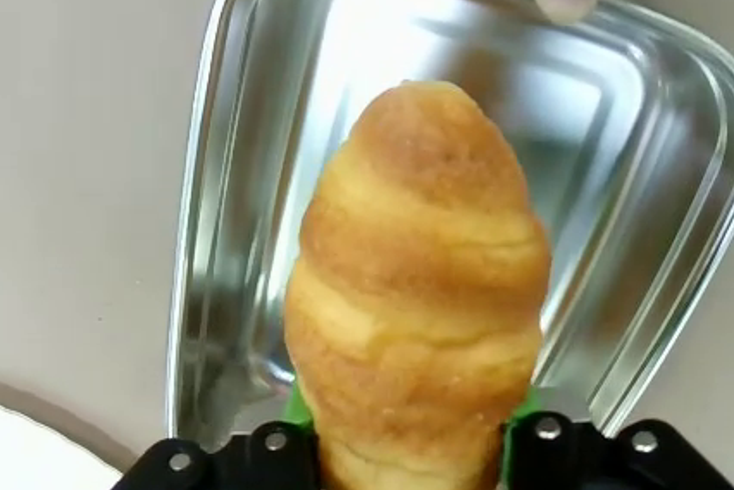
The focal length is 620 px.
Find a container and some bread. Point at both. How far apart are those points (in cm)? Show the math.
Container: at (228, 75), depth ≈ 13.7 cm
Bread: at (417, 283), depth ≈ 9.8 cm
Gap in the image plane ≈ 5.8 cm
Depth gap = 13.7 - 9.8 = 3.9 cm
Distance = sqrt(gap in the image plane^2 + depth gap^2) = sqrt(5.8^2 + 3.9^2) = 7.0 cm
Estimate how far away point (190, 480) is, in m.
0.093
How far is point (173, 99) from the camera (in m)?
0.197
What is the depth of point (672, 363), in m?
0.211
